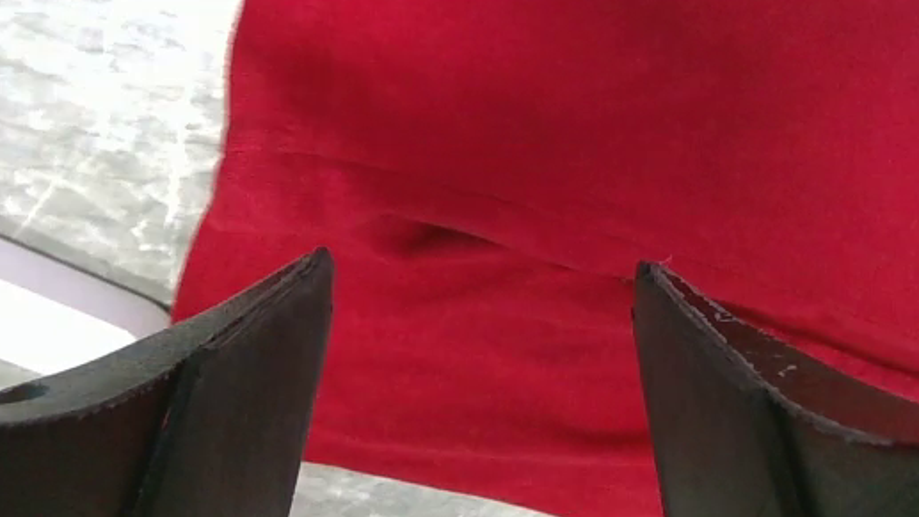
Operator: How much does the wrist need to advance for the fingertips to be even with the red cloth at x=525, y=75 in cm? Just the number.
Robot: 7.5
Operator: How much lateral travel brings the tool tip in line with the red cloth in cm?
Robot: right 1.0
